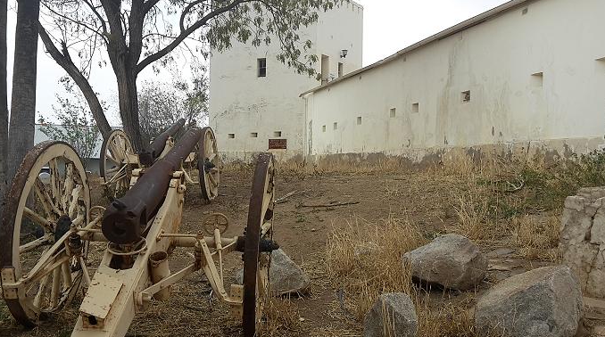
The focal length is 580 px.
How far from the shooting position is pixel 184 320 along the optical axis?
12.4 ft

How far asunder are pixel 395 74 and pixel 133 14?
236 inches

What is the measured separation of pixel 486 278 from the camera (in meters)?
4.32

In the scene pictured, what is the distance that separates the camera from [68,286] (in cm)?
370

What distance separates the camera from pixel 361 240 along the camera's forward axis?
544 centimetres

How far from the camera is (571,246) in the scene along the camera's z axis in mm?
4020

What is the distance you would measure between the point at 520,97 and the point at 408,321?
669 centimetres

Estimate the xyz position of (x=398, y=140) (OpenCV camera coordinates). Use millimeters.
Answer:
(2151, -630, 12919)

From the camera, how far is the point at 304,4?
34.8 ft

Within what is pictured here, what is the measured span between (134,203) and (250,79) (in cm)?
1988

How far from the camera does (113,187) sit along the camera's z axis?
881 centimetres

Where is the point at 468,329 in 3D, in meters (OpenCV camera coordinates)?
(0.95, 0.92, 3.30)

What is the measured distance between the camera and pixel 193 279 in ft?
15.8

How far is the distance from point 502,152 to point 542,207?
119 inches

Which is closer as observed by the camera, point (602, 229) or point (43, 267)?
point (43, 267)

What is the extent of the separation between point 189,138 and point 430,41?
7.32 metres

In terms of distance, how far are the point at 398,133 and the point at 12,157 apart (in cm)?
836

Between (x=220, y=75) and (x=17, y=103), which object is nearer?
(x=17, y=103)

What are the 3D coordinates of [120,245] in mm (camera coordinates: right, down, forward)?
(-940, 397, 2970)

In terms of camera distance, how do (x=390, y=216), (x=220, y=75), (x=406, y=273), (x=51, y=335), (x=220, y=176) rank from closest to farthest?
(x=51, y=335) < (x=406, y=273) < (x=390, y=216) < (x=220, y=176) < (x=220, y=75)

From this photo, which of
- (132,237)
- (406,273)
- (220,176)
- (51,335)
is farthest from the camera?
(220,176)

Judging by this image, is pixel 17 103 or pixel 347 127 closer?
pixel 17 103

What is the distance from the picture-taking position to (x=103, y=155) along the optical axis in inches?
315
